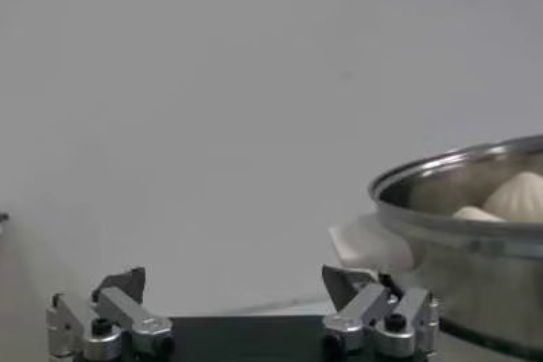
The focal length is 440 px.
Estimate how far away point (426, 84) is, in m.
0.617
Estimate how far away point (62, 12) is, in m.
0.643
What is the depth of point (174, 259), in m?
0.677
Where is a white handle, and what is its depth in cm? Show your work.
Pixel: (371, 248)
Edge pixels: (339, 258), (401, 238)
Span in the image = √((401 − 339)² + (258 − 238)²) = 65 px
Physical span ≈ 4.2 cm
Distance from the camera = focal length × physical span / span in the image = 440 × 4.2 / 65 = 28.4 cm
